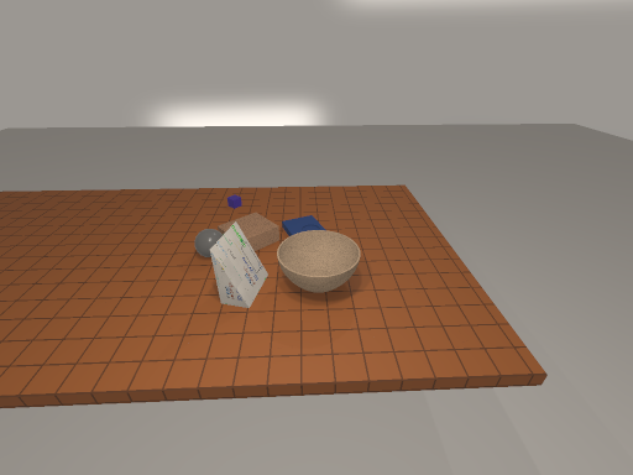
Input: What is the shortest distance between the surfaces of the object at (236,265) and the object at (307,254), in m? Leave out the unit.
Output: 0.056
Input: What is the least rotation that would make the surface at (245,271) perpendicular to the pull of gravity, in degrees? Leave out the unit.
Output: 65
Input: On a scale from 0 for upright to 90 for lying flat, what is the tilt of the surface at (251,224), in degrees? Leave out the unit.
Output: 90
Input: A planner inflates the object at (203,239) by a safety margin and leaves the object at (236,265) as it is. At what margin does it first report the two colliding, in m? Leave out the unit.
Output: 0.072
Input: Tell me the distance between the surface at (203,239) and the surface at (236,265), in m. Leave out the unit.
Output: 0.150
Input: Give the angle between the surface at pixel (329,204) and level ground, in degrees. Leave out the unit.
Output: 0
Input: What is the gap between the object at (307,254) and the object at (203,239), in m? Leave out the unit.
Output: 0.160
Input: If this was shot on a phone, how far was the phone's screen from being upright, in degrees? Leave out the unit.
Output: 32
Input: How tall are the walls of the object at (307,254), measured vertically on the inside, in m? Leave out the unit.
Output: 0.073
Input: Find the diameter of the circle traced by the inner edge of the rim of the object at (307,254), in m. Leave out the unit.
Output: 0.157
